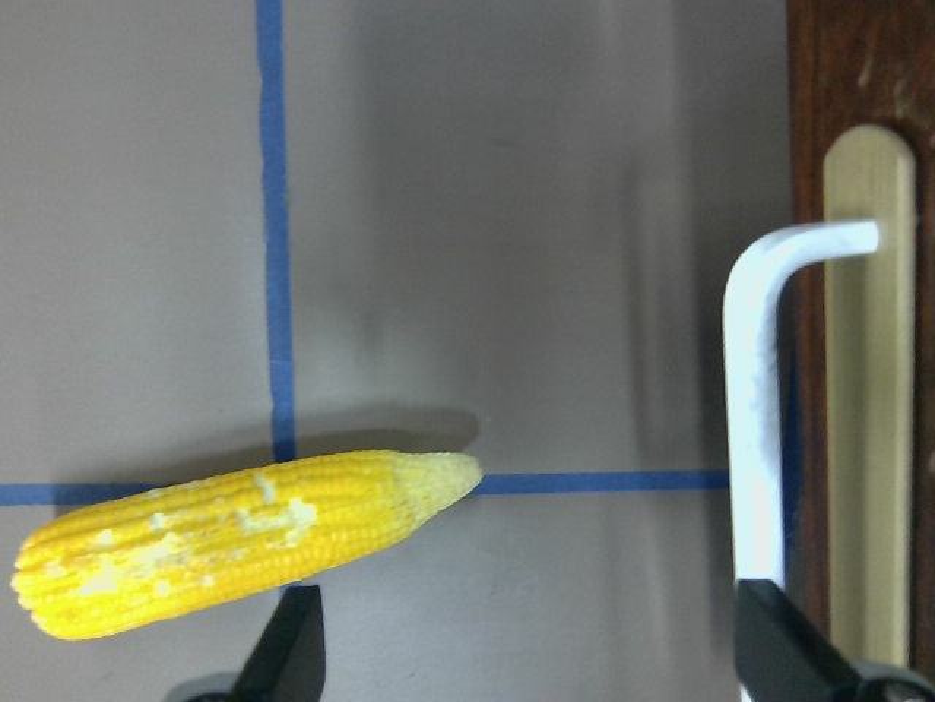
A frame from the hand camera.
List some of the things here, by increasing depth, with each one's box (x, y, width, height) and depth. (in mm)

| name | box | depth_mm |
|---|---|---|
| white metal handle | [723, 221, 156, 367] | 152 |
| yellow corn cob | [12, 450, 469, 189] | 258 |

